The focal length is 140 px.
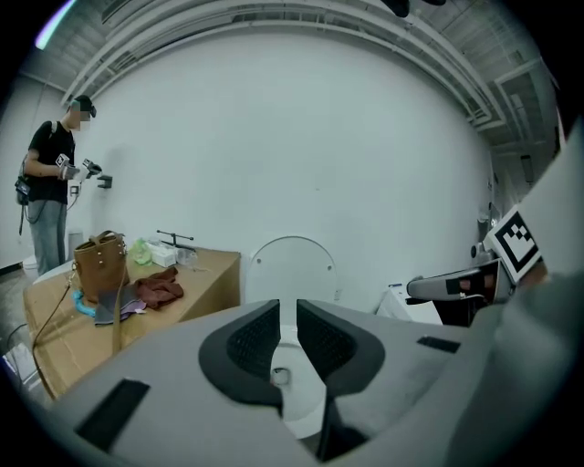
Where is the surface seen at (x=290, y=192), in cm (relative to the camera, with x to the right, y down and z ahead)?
(-0.4, -21.3, 70.7)

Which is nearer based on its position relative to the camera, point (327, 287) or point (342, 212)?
point (327, 287)

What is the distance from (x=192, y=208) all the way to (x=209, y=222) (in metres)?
0.133

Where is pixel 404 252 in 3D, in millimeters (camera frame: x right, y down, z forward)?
(788, 131, 800)

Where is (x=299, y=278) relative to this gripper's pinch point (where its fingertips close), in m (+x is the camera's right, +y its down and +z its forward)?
(0.025, 0.125, 0.417)

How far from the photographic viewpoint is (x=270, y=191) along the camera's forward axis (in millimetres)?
701

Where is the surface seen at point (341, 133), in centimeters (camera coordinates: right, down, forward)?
(28.9, -57.4, 66.6)

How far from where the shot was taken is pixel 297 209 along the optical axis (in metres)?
0.722

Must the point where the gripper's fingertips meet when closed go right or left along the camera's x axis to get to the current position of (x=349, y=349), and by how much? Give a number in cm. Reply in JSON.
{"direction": "right", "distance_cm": 1.9}

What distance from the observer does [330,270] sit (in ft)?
1.743

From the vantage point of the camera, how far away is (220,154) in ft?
2.138

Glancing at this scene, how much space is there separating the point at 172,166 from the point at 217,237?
542 millimetres

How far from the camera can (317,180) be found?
2.307ft

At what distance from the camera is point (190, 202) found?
681 millimetres

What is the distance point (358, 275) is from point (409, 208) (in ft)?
1.868

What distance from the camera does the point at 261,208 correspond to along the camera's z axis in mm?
711

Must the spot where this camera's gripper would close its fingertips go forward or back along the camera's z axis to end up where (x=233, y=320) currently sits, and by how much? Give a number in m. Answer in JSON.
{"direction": "back", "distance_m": 0.037}

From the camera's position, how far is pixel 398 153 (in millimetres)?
695

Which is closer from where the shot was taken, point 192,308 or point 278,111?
point 192,308

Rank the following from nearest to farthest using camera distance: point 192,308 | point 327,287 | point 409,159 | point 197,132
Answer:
point 192,308 → point 327,287 → point 197,132 → point 409,159

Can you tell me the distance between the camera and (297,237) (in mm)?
524

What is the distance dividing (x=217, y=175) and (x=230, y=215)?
0.235 metres

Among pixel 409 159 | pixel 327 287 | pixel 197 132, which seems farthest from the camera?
pixel 409 159

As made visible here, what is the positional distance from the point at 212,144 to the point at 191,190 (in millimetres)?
286

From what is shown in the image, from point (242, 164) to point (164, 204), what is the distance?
21.85 inches

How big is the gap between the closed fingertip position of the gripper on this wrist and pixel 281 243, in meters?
0.413
